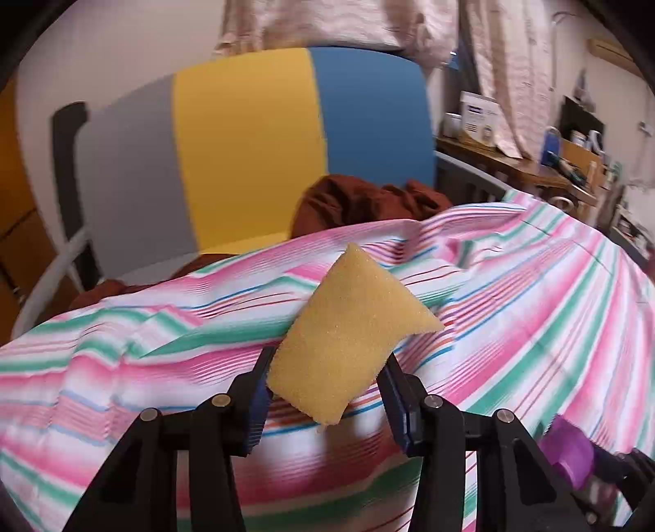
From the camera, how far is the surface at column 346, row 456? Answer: 4.4in
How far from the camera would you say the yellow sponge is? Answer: 4.0in
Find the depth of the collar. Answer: not in this picture
